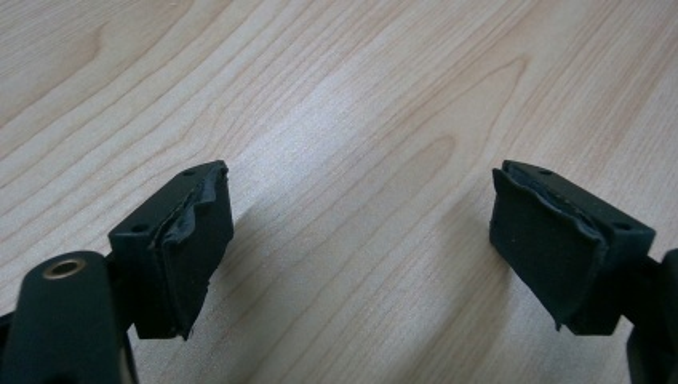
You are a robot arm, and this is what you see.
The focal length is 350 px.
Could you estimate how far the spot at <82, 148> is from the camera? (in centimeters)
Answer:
about 11.3 cm
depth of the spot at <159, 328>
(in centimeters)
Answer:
about 6.5 cm
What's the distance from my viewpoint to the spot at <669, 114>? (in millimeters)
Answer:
about 120 mm
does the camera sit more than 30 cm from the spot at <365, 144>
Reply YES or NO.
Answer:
NO
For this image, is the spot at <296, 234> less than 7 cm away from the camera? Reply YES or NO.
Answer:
NO
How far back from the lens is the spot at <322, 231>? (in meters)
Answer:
about 0.102 m
